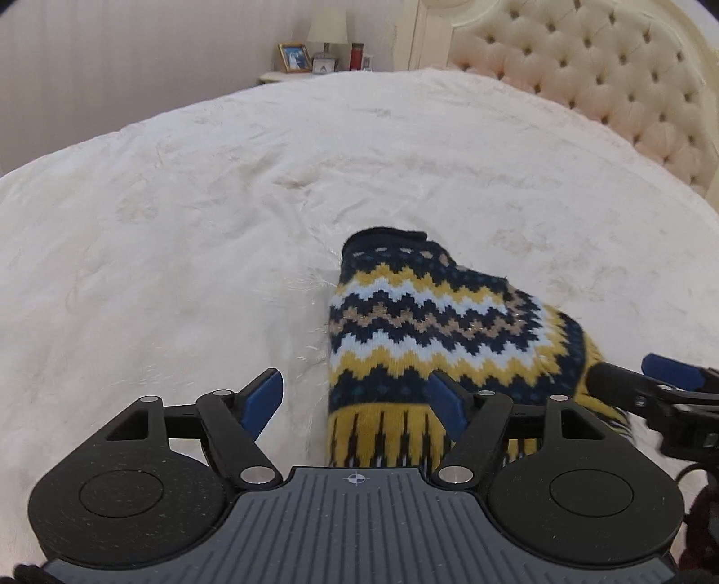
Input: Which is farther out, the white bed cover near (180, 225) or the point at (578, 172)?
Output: the point at (578, 172)
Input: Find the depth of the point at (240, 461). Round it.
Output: 6 centimeters
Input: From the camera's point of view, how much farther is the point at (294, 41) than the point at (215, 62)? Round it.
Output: 22 centimeters
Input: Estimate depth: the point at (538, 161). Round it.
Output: 54 centimeters
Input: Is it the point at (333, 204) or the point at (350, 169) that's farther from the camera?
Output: the point at (350, 169)
